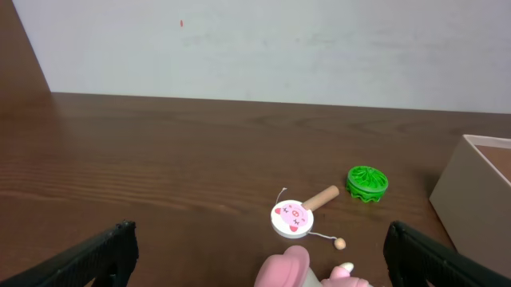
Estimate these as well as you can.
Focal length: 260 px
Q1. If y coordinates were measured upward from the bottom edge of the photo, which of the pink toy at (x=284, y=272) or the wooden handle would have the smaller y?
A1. The pink toy

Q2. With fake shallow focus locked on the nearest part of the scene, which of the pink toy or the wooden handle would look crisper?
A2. The pink toy

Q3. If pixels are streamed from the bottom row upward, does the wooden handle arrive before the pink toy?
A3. No

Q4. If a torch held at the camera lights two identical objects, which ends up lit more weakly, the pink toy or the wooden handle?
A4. The wooden handle

